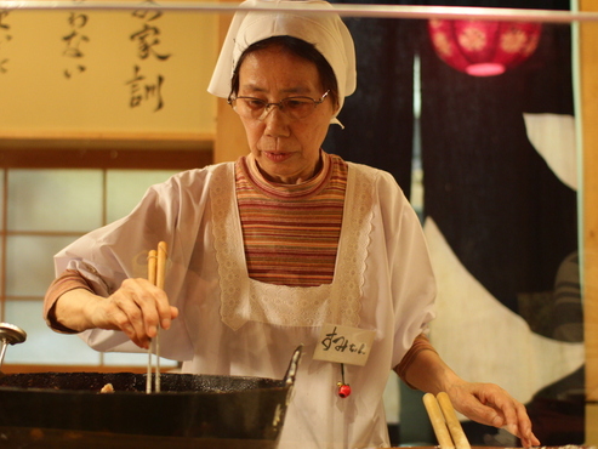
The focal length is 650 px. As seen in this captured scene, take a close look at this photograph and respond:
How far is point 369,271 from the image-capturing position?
3.16 ft

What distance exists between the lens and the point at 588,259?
1.13 meters

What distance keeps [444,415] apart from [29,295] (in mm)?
678

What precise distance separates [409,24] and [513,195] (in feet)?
1.12

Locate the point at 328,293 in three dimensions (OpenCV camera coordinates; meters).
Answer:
(0.04, 0.10, 0.95)

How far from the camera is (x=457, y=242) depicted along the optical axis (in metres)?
1.18

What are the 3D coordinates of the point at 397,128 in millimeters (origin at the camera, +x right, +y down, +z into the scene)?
(164, -162, 1108)

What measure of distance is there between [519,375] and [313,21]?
28.4 inches

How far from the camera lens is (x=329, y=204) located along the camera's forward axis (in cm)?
99

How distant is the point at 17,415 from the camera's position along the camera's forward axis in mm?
676

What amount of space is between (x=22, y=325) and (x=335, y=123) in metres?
0.60

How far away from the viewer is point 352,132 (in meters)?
1.07

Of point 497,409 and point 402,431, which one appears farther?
point 402,431

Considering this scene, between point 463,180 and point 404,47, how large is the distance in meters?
0.25

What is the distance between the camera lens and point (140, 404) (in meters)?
0.67

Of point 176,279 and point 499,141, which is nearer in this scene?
point 176,279

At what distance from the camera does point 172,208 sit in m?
0.98

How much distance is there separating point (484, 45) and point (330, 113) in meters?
0.32

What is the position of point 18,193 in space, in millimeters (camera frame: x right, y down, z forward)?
(-452, -50, 1031)

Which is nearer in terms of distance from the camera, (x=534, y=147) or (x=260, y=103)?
(x=260, y=103)

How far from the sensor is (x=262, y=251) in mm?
963
